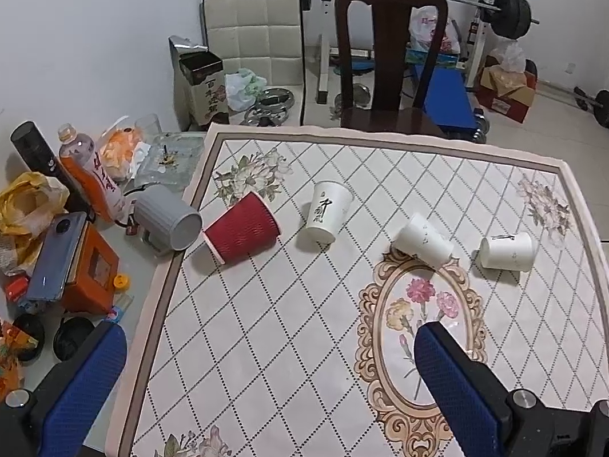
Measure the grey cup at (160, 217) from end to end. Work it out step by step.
Actual size ≈ 13.1 cm
Opposite edges: (134, 198), (192, 242)
Size in the image = sqrt((192 - 134)^2 + (242 - 198)^2) = 73 px
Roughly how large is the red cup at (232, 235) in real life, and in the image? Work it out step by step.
Actual size ≈ 11.4 cm
Opposite edges: (210, 249), (271, 212)
Size in the image = sqrt((271 - 210)^2 + (249 - 212)^2) = 71 px
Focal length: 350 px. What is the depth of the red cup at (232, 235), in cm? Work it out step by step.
Distance from the camera = focal length * actual size / size in the image = 350 * 11.4 / 71 = 56.2 cm
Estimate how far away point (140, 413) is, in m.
0.447
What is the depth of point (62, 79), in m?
0.606
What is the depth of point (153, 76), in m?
1.006
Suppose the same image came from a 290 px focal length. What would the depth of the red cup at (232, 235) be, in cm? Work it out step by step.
Distance from the camera = focal length * actual size / size in the image = 290 * 11.4 / 71 = 46.6 cm
